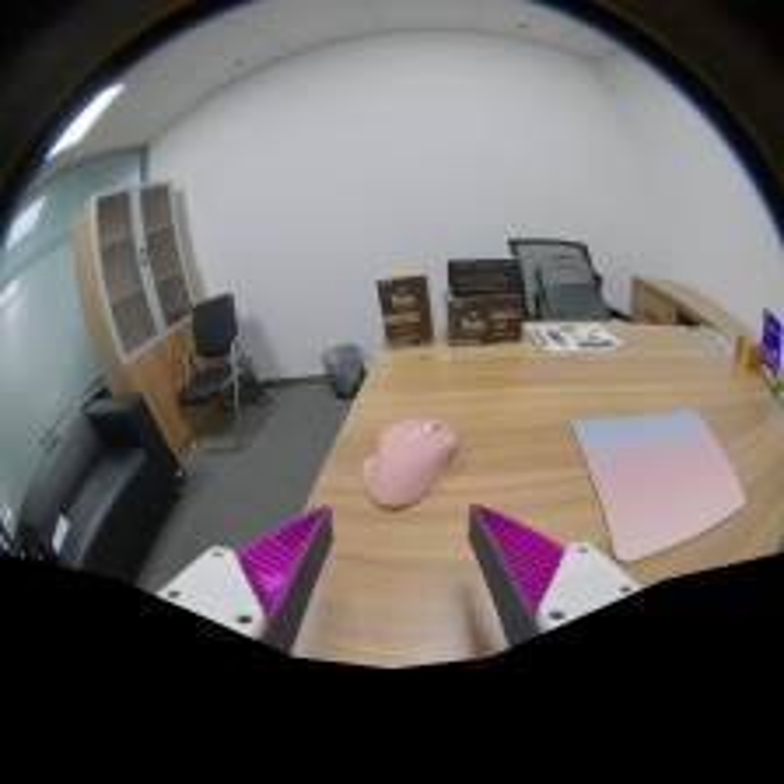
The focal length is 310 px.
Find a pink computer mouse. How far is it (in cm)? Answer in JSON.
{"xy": [411, 460], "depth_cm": 30.2}
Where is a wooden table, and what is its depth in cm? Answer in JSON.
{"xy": [491, 393], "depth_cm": 44.2}
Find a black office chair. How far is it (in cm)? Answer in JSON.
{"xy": [554, 274], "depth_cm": 111.3}
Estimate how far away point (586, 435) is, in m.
0.320
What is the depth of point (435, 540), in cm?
25.3
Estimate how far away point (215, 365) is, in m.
2.023
